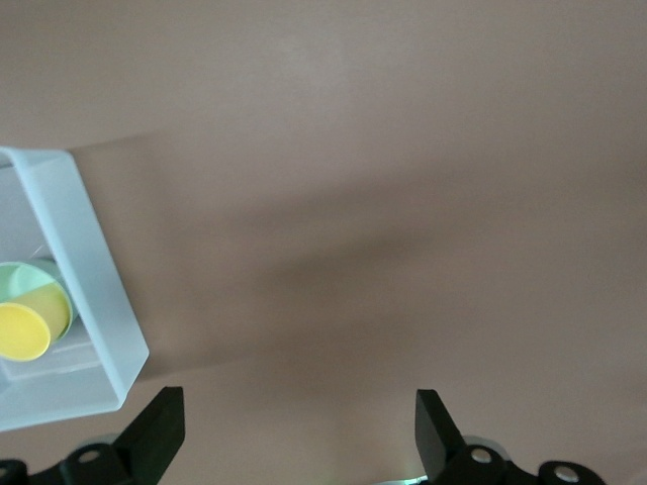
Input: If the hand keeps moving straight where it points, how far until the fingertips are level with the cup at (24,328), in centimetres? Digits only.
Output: 28
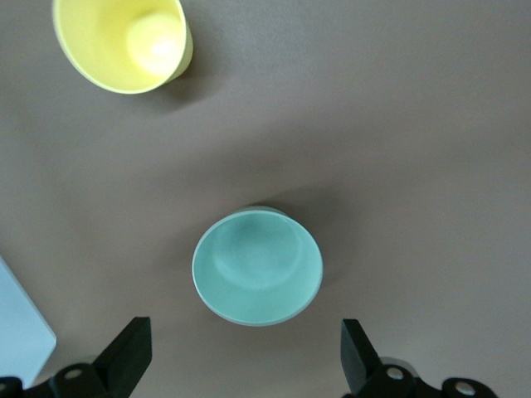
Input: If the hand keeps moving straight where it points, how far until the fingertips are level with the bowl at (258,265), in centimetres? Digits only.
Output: 17
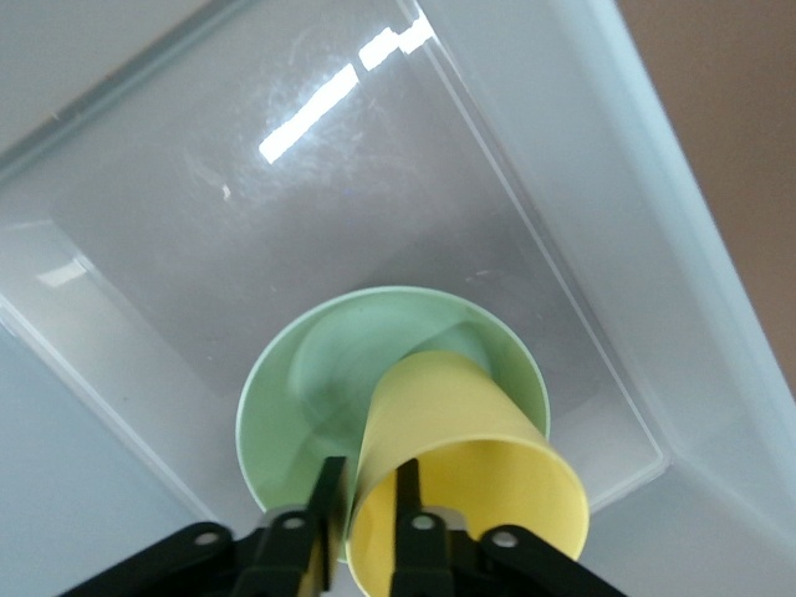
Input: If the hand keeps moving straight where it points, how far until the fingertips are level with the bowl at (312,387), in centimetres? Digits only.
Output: 6
